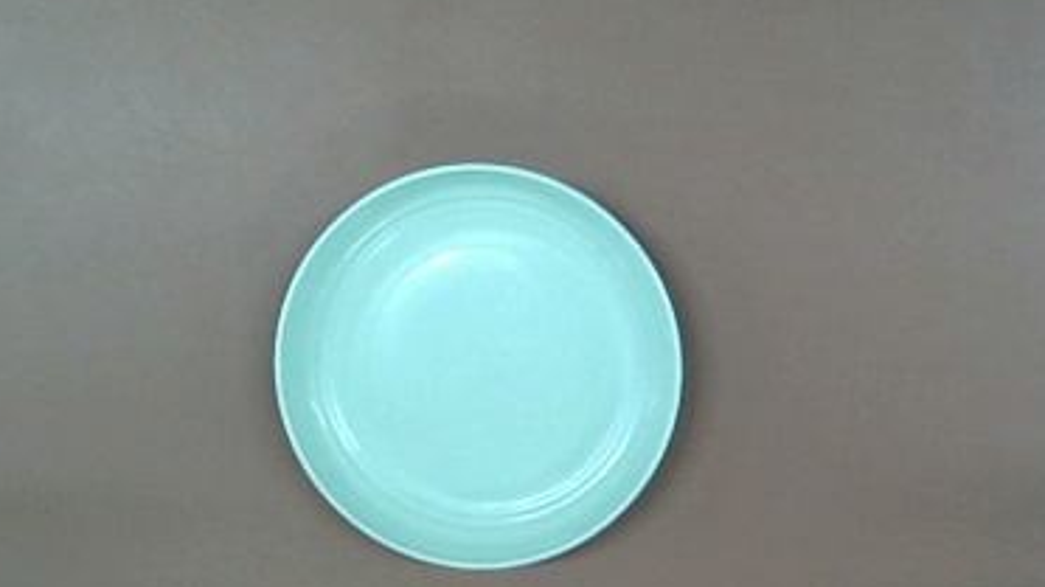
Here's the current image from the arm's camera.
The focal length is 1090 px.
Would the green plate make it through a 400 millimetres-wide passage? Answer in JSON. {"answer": true}
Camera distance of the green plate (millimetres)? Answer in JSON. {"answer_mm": 547}
